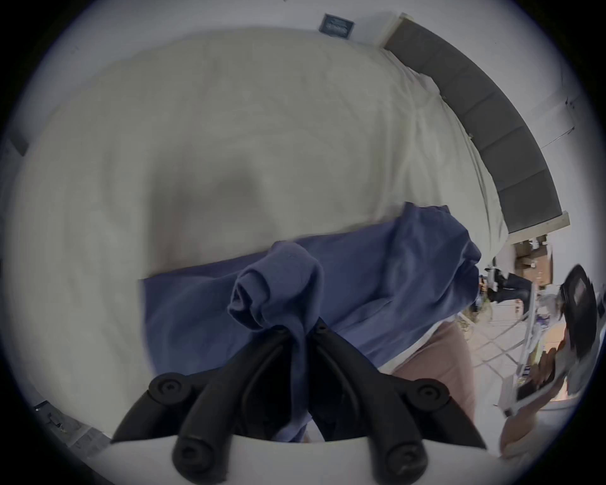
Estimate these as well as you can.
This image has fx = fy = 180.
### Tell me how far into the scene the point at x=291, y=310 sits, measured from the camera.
Maybe 90 mm.

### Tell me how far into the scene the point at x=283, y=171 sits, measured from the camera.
Maybe 183 mm.

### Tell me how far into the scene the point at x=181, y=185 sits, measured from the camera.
Maybe 146 mm.

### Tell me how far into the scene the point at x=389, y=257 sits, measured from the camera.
Maybe 194 mm.

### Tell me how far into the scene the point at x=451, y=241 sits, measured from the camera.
Maybe 198 mm.

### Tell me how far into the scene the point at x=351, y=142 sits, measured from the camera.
Maybe 224 mm.

